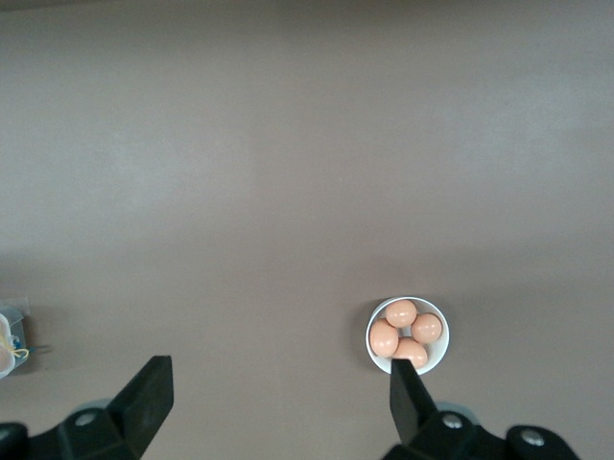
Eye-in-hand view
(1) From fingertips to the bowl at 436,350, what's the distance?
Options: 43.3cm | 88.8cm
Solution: 43.3cm
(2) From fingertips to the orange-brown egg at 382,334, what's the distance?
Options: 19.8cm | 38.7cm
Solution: 38.7cm
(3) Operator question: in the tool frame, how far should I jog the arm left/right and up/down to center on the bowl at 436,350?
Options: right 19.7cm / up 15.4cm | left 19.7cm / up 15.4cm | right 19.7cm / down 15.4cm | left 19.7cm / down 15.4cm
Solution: right 19.7cm / down 15.4cm
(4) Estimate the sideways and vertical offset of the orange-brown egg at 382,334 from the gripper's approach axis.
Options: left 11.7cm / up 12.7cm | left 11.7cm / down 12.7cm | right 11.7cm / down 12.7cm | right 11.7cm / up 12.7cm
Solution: right 11.7cm / down 12.7cm
